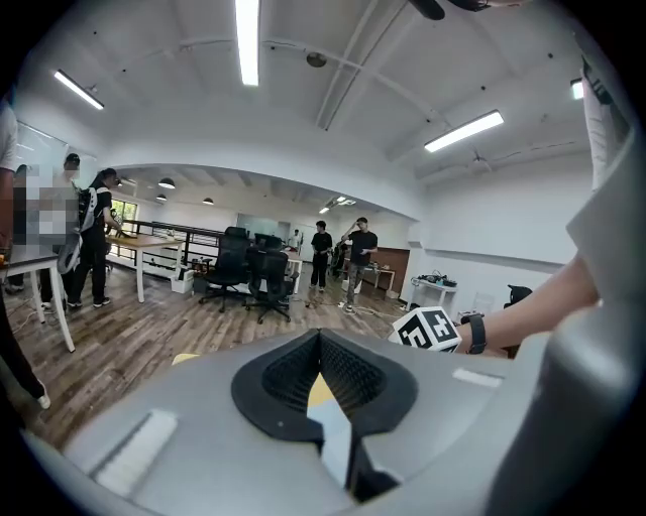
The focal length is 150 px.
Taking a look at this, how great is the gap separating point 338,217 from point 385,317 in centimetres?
379.3

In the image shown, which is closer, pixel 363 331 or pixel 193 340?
pixel 193 340

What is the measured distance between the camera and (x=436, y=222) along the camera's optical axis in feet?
10.633

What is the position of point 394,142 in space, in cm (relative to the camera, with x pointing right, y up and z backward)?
(158.2, 240.8, -263.9)

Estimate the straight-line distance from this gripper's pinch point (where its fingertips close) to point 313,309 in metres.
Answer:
2.660

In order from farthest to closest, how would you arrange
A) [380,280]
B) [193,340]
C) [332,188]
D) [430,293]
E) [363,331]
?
[380,280], [430,293], [332,188], [363,331], [193,340]

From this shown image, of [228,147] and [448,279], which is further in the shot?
[448,279]

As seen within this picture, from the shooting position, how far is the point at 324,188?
109.52 inches

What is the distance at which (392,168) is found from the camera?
3144 mm

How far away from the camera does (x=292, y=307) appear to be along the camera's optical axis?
2.509m

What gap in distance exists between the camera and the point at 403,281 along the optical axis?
4195mm

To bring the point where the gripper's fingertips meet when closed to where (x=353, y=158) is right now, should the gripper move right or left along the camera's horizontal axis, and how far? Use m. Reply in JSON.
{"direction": "right", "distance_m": 0.699}

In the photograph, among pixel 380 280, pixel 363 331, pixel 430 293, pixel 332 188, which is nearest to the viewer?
pixel 363 331

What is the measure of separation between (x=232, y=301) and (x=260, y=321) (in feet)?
2.396

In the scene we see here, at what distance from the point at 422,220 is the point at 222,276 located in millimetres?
4569

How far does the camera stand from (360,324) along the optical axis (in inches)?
92.67

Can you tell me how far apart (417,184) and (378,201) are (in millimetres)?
1493

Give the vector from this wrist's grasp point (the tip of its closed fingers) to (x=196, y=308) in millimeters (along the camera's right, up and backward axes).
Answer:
(-1684, -683, -1558)

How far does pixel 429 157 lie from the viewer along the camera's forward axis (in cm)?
264.2

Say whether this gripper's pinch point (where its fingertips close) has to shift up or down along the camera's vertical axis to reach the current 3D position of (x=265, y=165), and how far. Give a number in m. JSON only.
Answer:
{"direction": "up", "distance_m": 1.652}

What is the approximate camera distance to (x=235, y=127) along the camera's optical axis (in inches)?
84.05

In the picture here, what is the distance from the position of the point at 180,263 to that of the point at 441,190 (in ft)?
19.147

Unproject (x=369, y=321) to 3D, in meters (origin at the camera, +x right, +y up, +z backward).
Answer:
(0.875, -1.188, -2.485)

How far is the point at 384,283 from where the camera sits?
5.077 meters

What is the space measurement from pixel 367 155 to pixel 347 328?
3.454m

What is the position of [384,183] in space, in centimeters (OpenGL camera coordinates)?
(144.4, 160.7, -311.9)
